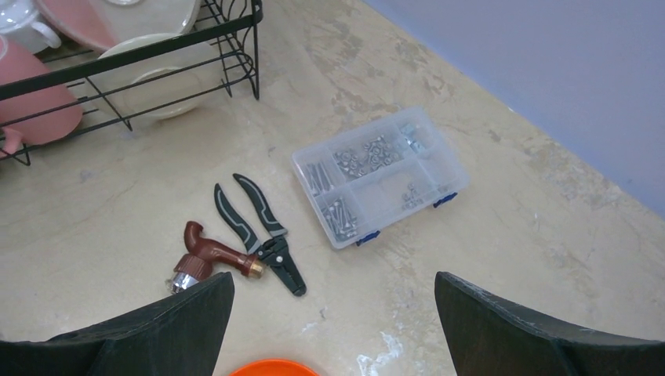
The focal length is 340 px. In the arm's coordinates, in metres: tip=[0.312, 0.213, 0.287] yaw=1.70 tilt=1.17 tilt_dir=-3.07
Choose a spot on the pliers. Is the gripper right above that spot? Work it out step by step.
Pliers: pixel (273, 254)
Spot straight below the gripper: (305, 321)
Gap right in the picture ≈ -0.042 m
Gap up in the picture ≈ 0.076 m
Picture right, in the arm's axes = (cos(yaw), sin(yaw)) = (cos(1.70), sin(1.70)) = (-0.129, 0.992)
Picture up, in the arm's axes = (-sin(yaw), cos(yaw)) = (-0.992, -0.129)
Move = gap right * picture right + gap up * picture up = -0.042 * (-0.129, 0.992) + 0.076 * (-0.992, -0.129) = (-0.070, -0.051) m
New position = tip + move = (0.312, 0.213) + (-0.070, -0.051) = (0.242, 0.162) m
Length of the move = sqrt((-0.070)^2 + (-0.051)^2) = 0.087 m
Lined up (within 0.02 m)? 0.087 >= 0.02, so no
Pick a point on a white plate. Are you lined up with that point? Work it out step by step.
White plate: pixel (197, 80)
Spot straight below the gripper: (305, 321)
Gap right in the picture ≈ -0.140 m
Gap up in the picture ≈ 0.263 m
Picture right, in the arm's axes = (cos(yaw), sin(yaw)) = (cos(1.70), sin(1.70)) = (-0.129, 0.992)
Picture up, in the arm's axes = (-sin(yaw), cos(yaw)) = (-0.992, -0.129)
Move = gap right * picture right + gap up * picture up = -0.140 * (-0.129, 0.992) + 0.263 * (-0.992, -0.129) = (-0.243, -0.173) m
New position = tip + move = (0.312, 0.213) + (-0.243, -0.173) = (0.069, 0.040) m
Length of the move = sqrt((-0.243)^2 + (-0.173)^2) = 0.298 m
Lined up (within 0.02 m)? 0.298 >= 0.02, so no
